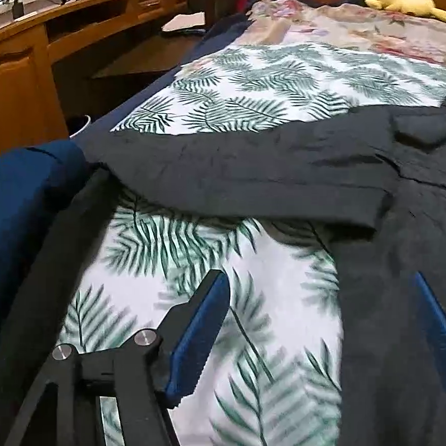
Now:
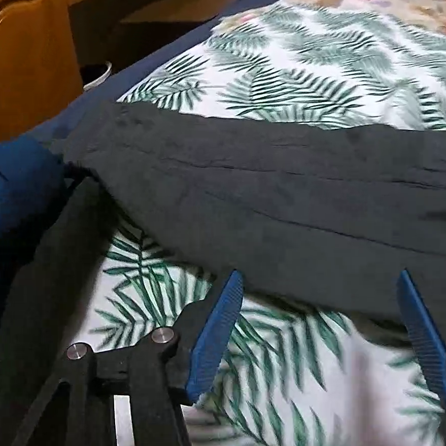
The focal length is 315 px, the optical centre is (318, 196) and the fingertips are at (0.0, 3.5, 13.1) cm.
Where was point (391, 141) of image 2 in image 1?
[296, 129]
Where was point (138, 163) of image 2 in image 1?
[132, 160]
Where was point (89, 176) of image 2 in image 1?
[101, 168]
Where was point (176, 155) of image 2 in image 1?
[157, 155]
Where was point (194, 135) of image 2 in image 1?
[167, 144]
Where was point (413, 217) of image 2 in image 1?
[302, 167]
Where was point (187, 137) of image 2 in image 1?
[163, 145]
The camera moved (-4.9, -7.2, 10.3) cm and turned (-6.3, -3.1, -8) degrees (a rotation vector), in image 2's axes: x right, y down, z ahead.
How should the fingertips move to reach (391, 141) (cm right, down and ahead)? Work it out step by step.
Same point in image 1: (296, 129)
Lens distortion: small
Corrected for the turn = (296, 129) rotated by (6.3, 3.1, 8) degrees = (325, 91)
Disparity in x = 325 - 391 = -66 px
Pixels from centre = 325 - 318 = 7 px
Depth = (focal length · move right - pixels from centre · move ahead) / disparity = (315 · (-4.9) - 7 · 10.3) / (-66) = (-1543.5 - 72.1) / (-66) = -1615.6 / (-66) = 24.5 cm
Right of the camera ≈ 5.8 cm
Down from the camera ≈ -4.4 cm
Offset = (right, down, depth) - fingertips = (5.8, -4.4, 24.5) - (0.0, 3.5, 13.1) = (5.8, -7.9, 11.4) cm
Is that point where the fingertips would close? no
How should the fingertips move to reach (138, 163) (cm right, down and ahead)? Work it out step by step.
Same point in image 1: (132, 160)
Lens distortion: too large to triangulate
Depth by eye ≈ 18.8 cm
Right of the camera ≈ -12.3 cm
Down from the camera ≈ -2.3 cm
Offset = (right, down, depth) - fingertips = (-12.3, -2.3, 18.8) - (0.0, 3.5, 13.1) = (-12.3, -5.8, 5.7) cm
Is that point where the fingertips would close? no
